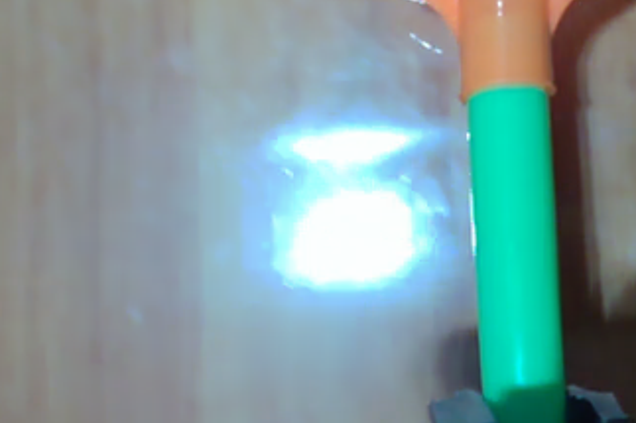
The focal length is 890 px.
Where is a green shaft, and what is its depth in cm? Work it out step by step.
Pixel: (510, 148)
Opposite edges: (478, 281), (558, 277)
Size in the image = √((558 − 478)² + (281 − 277)²) = 80 px
Real size ≈ 1.6 cm
Distance = focal length × real size ÷ size in the image = 890 × 1.6 ÷ 80 = 17.8 cm
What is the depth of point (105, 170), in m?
0.301
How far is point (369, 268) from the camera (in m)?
0.290
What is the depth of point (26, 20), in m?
0.302
